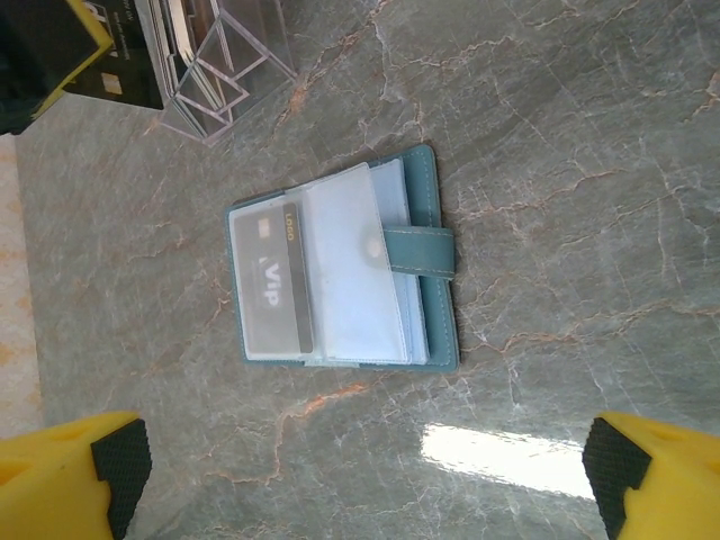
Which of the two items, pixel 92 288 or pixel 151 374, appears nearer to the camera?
pixel 151 374

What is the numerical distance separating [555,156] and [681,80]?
0.044 metres

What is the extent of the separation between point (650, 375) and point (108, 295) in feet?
1.484

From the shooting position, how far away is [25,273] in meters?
0.626

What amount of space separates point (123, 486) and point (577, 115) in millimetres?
180

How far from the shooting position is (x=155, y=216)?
36.4 centimetres

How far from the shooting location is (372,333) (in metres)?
0.216

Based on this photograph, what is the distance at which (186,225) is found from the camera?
337 millimetres

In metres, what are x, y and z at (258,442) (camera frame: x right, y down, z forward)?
(-0.073, 0.120, 0.299)

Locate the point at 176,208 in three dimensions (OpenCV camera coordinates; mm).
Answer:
(-148, -45, 344)

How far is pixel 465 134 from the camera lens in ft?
0.631

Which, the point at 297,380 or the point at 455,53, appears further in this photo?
the point at 297,380

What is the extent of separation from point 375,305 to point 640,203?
0.117 meters

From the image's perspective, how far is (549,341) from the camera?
6.92 inches

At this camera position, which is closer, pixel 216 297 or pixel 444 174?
pixel 444 174

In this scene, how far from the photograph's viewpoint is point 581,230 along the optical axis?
6.54 inches

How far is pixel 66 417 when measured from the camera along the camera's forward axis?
533 mm
